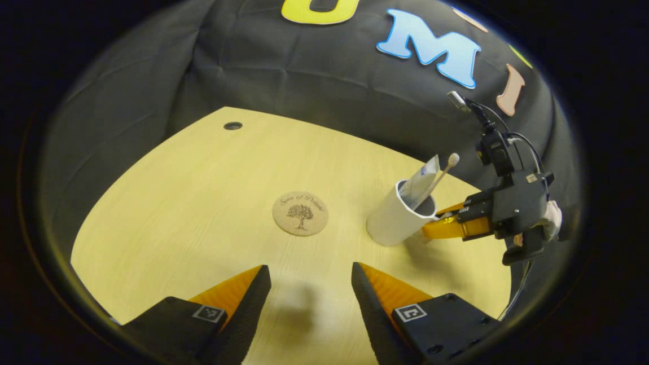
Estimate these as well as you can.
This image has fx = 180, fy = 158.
1. Tell me: the spot at pixel column 375, row 95 or the spot at pixel column 210, row 212, which is nearer the camera?
The spot at pixel column 210, row 212.
2. In terms of distance from the camera, does the spot at pixel column 323, row 77 exceed the spot at pixel column 162, row 227? Return a boolean.
True
3. Estimate the distance that separates the spot at pixel column 456, row 128 and the spot at pixel column 323, row 77. Report lengths in cm.
61.8 cm.
4. Checking: how far is the spot at pixel column 456, row 128 from my camera right now? Report lengths in cm.
58.8 cm.
5. How much distance separates the camera from the spot at pixel column 288, row 304? Report lengths in cm.
18.9 cm.
